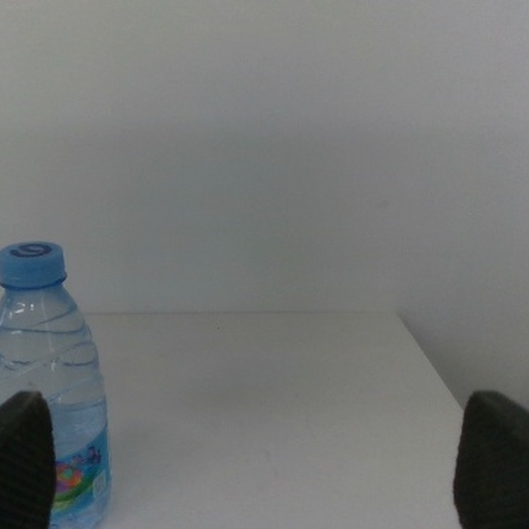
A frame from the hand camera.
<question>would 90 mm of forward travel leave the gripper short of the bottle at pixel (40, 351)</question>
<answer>Yes</answer>
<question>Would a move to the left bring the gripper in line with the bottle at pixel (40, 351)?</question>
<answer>Yes</answer>
